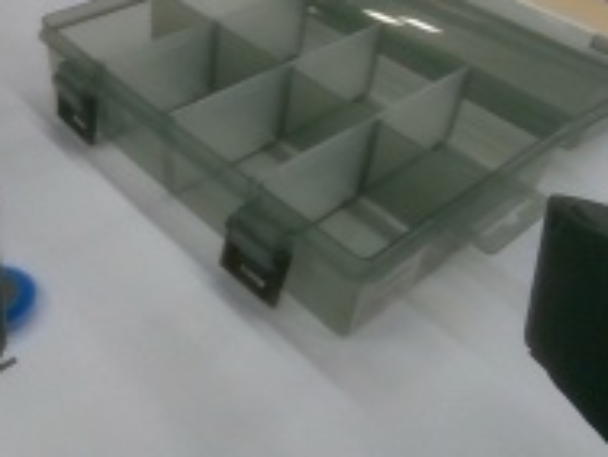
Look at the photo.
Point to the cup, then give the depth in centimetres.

cup not visible

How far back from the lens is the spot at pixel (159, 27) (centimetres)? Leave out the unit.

34.5

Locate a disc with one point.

(20, 294)

